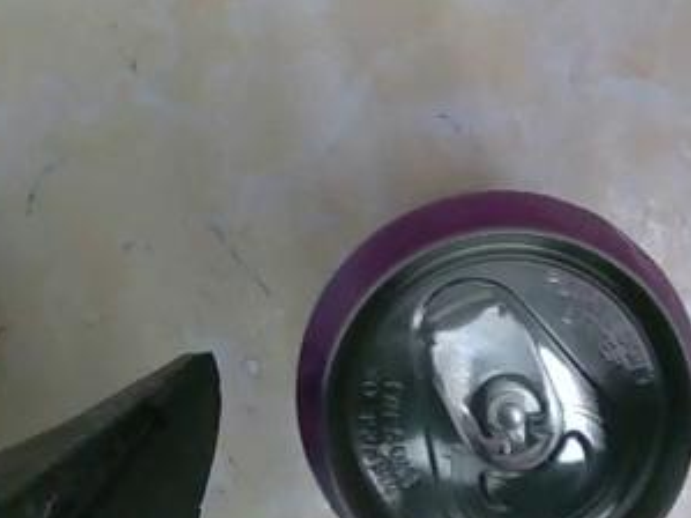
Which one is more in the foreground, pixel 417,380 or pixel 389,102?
Out of pixel 417,380 and pixel 389,102, closest to the camera is pixel 417,380.
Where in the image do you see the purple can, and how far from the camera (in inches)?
500,410, 5.0 inches
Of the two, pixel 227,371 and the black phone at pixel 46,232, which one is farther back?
The camera can't see the black phone from here.
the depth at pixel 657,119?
The camera depth at pixel 657,119 is 9.2 inches.
